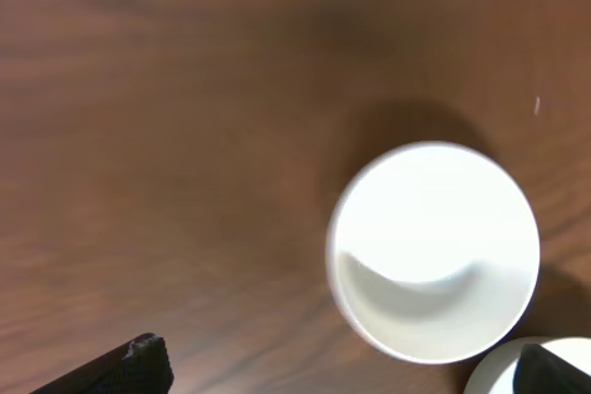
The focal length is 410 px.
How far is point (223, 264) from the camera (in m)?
0.246
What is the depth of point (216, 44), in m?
0.245
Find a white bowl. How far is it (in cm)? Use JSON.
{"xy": [433, 250], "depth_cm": 26.0}
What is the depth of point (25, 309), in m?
0.232
